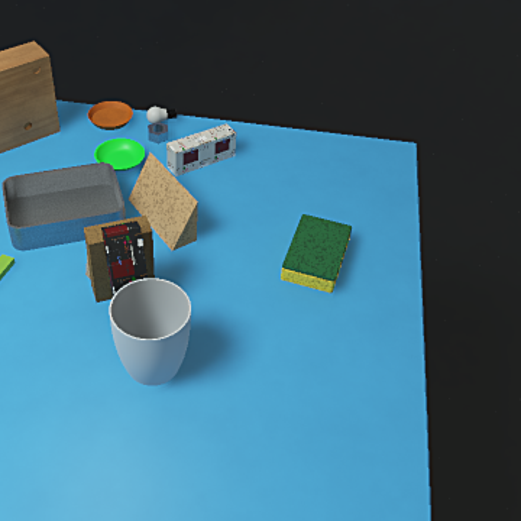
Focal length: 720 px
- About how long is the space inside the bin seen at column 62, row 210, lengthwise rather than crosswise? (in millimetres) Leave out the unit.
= 155
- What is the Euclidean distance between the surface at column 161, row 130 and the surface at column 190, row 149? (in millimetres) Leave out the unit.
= 116
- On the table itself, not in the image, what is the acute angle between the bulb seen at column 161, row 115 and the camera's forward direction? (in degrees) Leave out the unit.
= 70
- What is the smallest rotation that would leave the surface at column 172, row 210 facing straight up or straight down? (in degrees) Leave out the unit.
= 61
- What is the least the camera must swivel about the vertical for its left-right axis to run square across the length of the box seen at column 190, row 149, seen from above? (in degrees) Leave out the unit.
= 52
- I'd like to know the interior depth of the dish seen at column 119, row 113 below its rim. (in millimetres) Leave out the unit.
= 9
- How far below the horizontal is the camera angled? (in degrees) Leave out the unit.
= 45
